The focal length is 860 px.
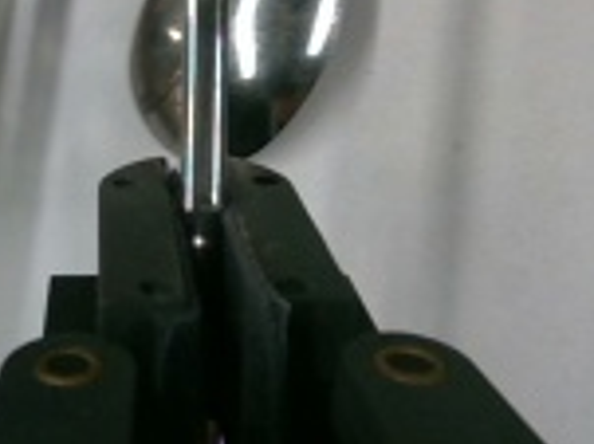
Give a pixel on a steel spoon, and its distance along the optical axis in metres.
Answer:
(269, 13), 0.150 metres

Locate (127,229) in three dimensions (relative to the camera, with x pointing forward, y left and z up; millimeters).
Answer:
(89, 18, -1)

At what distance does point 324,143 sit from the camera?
15.4 centimetres

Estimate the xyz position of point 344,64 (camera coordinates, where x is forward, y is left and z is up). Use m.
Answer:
(0.155, -0.008, 0.028)

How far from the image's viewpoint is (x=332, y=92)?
0.155 m

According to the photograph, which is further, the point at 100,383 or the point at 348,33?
the point at 348,33

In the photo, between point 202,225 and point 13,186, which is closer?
point 202,225

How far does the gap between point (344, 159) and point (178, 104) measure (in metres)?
0.031

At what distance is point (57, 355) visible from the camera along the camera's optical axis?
2.73 inches

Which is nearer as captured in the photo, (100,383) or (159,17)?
(100,383)

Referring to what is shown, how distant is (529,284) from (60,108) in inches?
3.54

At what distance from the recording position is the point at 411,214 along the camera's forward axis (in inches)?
5.88

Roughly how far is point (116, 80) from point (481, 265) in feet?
0.243

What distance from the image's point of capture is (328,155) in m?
0.153

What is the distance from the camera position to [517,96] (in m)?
0.149

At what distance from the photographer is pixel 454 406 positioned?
2.61 inches

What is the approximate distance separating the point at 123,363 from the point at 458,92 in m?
0.097

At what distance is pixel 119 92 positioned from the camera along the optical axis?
16.2cm
